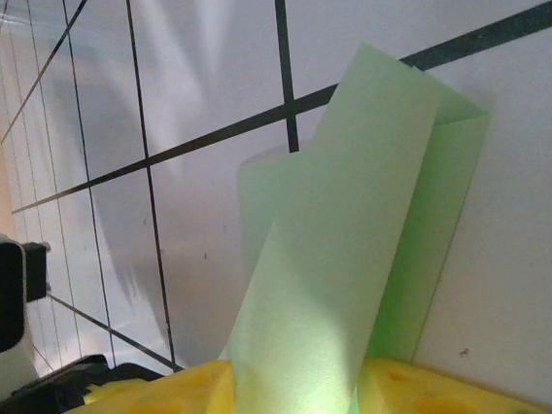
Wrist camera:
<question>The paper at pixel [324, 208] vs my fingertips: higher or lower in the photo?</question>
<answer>higher</answer>
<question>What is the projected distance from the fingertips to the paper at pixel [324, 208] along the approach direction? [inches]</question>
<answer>0.3</answer>
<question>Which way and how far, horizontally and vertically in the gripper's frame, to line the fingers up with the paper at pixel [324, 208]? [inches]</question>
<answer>0.2 to the right, 1.6 up</answer>
